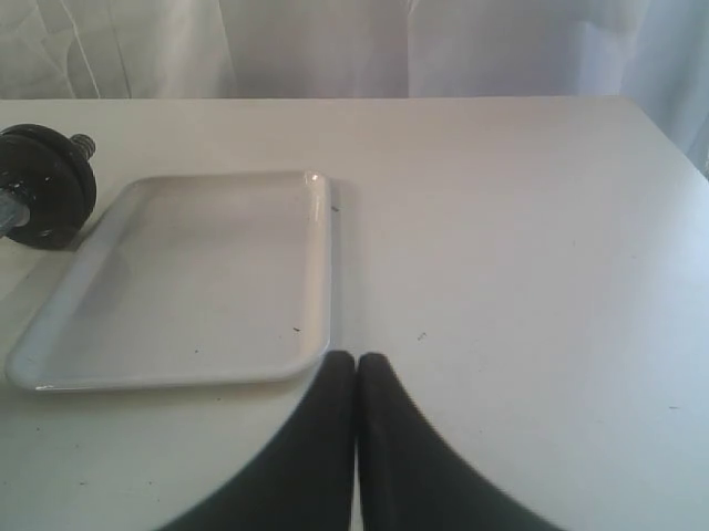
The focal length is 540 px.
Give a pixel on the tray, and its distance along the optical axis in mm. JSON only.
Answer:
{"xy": [188, 288], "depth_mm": 424}

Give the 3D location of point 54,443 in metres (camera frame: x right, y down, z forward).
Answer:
(-0.168, 0.113, 0.311)

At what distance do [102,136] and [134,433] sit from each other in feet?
1.633

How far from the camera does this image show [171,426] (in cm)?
31.7

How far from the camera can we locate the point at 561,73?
764mm

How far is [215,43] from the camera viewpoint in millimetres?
794

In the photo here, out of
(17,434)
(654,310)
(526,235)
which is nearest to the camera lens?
(17,434)

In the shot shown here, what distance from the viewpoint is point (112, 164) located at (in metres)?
0.626

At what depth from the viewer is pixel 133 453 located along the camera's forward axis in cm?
30.3

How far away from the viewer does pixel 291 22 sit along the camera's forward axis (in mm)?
763

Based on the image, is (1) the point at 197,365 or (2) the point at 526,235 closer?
(1) the point at 197,365

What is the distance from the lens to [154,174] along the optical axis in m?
0.599

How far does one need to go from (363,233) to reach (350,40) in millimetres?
399

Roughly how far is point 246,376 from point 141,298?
0.126 metres

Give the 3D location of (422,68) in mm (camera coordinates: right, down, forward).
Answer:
(99, -250, 780)

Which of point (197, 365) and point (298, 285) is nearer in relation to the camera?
point (197, 365)

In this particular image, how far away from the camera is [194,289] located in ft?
1.385

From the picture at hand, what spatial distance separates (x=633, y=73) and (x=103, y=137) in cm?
70.4
